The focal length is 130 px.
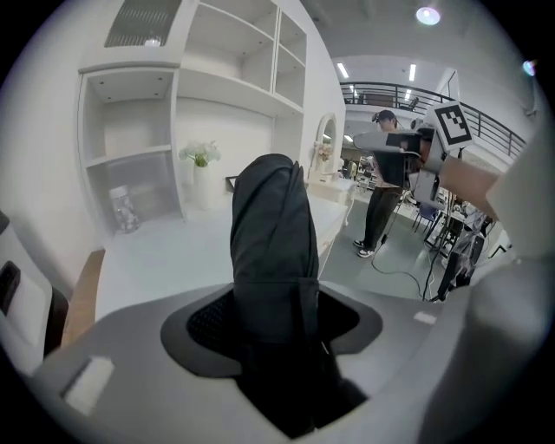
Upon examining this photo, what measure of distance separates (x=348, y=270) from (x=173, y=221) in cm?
152.7

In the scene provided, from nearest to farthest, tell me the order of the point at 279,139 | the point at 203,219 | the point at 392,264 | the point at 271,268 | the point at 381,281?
the point at 271,268 < the point at 203,219 < the point at 279,139 < the point at 381,281 < the point at 392,264

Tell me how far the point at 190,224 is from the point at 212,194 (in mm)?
174

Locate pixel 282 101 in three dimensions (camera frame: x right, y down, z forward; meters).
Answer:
(0.039, -0.589, 0.520)

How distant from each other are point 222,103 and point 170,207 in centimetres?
58.9

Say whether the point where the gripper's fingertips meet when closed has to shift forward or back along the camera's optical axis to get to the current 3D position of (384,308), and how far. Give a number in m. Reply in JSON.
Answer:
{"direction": "back", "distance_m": 0.057}

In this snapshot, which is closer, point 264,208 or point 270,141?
point 264,208

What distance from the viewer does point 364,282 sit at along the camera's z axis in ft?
3.634

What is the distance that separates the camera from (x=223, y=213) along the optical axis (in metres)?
0.485

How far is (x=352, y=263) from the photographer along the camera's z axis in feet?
4.415

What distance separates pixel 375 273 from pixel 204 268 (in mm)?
1679

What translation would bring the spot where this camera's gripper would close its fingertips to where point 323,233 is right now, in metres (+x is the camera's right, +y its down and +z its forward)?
(0.157, -0.006, 0.317)

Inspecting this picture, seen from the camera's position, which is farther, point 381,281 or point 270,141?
point 381,281

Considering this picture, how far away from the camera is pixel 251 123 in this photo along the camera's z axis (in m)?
0.704

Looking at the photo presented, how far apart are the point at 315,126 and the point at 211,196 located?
4.660 feet

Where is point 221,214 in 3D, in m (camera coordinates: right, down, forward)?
(-0.200, -0.020, 0.476)

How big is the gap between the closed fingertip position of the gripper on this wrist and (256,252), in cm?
3.8

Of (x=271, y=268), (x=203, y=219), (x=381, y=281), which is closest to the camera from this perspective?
(x=271, y=268)

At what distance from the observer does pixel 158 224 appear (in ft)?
1.209

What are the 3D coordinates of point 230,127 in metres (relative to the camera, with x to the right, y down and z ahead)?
(-0.245, -0.515, 0.616)

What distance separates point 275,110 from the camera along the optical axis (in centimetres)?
64.8

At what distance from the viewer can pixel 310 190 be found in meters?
1.413

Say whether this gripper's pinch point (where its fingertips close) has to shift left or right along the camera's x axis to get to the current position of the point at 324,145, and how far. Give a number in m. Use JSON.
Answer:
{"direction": "right", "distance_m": 0.533}

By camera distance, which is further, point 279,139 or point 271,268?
point 279,139

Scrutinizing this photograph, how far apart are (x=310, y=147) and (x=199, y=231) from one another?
1.414 meters

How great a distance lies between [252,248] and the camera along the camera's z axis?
0.098 metres

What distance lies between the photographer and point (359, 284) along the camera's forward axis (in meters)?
1.090
